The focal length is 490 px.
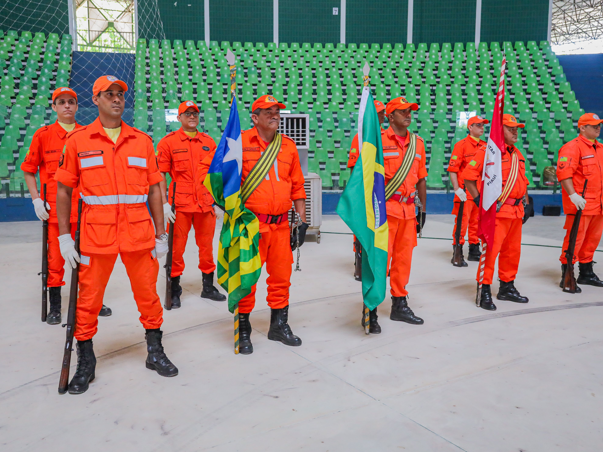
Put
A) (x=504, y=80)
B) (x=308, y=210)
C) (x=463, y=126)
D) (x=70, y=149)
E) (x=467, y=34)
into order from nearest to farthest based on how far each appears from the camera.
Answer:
(x=70, y=149)
(x=504, y=80)
(x=308, y=210)
(x=463, y=126)
(x=467, y=34)

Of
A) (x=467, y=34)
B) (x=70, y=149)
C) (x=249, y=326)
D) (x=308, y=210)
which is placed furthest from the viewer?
(x=467, y=34)

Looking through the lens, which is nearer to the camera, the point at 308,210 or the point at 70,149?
the point at 70,149

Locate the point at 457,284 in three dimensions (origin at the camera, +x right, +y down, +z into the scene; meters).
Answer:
(1.64, 0.61, 5.15)

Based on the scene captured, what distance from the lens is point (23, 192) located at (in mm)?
9830

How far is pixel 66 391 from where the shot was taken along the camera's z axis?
9.10 ft

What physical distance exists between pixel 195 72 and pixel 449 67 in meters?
8.28

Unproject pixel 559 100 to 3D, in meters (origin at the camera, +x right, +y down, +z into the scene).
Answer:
(7.49, -3.64, 14.21)

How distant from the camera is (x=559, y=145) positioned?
10988 millimetres

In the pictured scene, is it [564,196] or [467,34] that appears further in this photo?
[467,34]

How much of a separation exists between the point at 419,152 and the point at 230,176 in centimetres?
163

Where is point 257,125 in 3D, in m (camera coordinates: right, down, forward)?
(-0.31, -0.70, 3.43)

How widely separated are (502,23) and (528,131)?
8.39m

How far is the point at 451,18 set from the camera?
1756 cm

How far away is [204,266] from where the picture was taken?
4.66 metres

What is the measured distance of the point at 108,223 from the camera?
2743 millimetres

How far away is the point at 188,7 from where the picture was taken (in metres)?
17.3

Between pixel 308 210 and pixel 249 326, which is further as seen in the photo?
pixel 308 210

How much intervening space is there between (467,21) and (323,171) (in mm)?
10717

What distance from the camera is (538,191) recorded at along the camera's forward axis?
10800mm

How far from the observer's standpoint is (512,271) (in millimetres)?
4514

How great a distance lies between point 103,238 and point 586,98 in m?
16.0

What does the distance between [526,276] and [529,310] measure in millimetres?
1334
